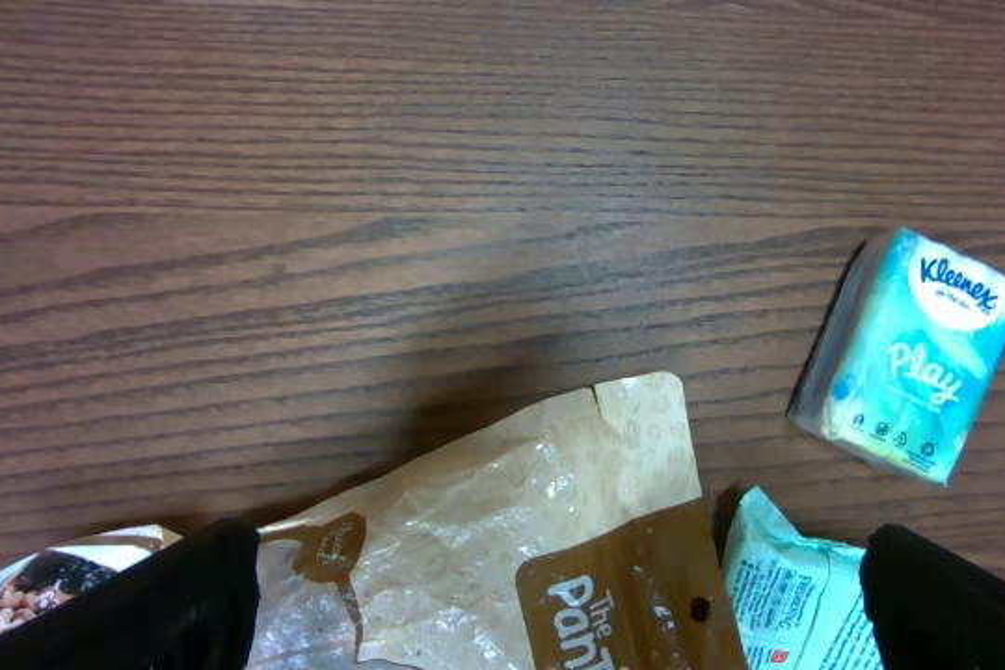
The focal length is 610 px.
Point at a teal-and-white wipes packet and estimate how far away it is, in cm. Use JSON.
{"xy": [925, 309], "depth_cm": 19.6}
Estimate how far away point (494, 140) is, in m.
0.21
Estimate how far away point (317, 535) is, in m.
0.17
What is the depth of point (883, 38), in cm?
22.6
